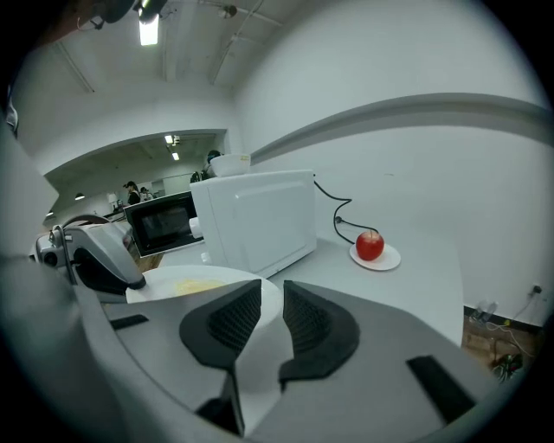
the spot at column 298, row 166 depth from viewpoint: 152 cm
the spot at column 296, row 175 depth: 30 cm
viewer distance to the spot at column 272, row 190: 27 cm
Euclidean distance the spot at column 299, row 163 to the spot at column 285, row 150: 30 cm
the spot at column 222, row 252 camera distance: 23 cm
